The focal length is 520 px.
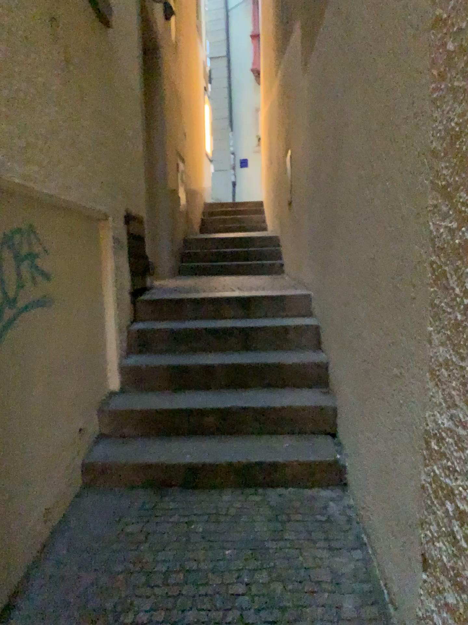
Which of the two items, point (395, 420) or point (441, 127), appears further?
point (395, 420)

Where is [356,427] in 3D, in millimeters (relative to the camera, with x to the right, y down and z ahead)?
(534, 528, 2262)

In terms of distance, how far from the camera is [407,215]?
1.50 metres

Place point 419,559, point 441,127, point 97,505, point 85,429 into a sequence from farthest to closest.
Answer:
1. point 85,429
2. point 97,505
3. point 419,559
4. point 441,127

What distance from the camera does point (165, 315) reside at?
12.5 ft

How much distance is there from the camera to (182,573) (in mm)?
1953

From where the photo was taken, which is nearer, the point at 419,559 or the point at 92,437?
the point at 419,559

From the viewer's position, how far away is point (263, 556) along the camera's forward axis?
203cm

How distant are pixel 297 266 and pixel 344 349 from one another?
2418 mm

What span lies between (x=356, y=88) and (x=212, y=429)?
1.87 metres

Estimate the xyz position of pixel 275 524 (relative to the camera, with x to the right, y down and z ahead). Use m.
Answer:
(0.18, 0.94, 2.23)

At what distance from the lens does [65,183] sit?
2.50 metres

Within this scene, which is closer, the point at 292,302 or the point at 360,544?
the point at 360,544

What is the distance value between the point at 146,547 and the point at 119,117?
2.88 meters

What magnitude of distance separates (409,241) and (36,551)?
1.87 meters

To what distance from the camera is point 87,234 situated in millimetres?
3027

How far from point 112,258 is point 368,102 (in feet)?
6.98

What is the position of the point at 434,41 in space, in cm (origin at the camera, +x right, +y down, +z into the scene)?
(49, -64, 126)

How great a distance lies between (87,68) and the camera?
9.50 ft

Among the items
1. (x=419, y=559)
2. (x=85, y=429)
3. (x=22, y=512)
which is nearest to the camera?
(x=419, y=559)

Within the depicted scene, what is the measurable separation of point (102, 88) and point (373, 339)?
7.88 ft

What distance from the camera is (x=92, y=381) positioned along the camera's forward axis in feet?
10.2

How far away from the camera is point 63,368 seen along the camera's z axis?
101 inches
